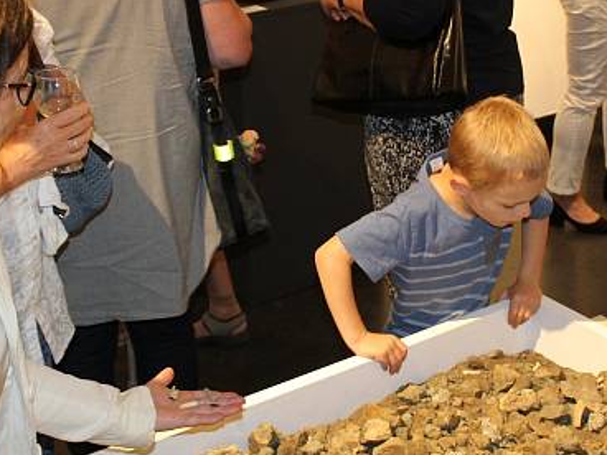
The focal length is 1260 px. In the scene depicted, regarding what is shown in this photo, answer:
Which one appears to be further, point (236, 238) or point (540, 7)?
point (540, 7)

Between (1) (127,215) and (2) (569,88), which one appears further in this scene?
(2) (569,88)

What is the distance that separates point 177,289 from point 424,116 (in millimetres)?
794

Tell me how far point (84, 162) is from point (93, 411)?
1.72ft

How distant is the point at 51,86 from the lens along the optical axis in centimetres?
194

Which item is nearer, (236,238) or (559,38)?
(236,238)

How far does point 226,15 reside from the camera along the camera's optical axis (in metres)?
2.53

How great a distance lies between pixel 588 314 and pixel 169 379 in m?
2.34

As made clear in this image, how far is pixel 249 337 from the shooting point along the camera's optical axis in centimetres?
404

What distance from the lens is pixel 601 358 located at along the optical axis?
8.42 feet

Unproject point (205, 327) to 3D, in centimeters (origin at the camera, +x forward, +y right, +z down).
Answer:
(402, -31, 31)

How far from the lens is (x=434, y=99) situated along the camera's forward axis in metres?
2.94

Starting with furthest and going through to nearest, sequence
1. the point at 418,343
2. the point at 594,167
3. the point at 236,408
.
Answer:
the point at 594,167 → the point at 418,343 → the point at 236,408

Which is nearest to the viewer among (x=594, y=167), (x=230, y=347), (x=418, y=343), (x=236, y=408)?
(x=236, y=408)

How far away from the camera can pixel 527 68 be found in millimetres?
5519

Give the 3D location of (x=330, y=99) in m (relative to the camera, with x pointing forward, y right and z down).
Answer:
(3.07, 0.07, -0.31)

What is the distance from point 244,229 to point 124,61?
487 millimetres

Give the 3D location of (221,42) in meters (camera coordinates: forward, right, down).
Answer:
(2.54, -0.16, -0.37)

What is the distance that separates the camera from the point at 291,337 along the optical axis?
4022 millimetres

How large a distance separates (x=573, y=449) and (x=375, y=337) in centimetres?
43

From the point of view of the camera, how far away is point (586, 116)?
4.57m

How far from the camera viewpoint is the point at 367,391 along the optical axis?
8.00ft

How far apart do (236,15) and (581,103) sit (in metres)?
2.33
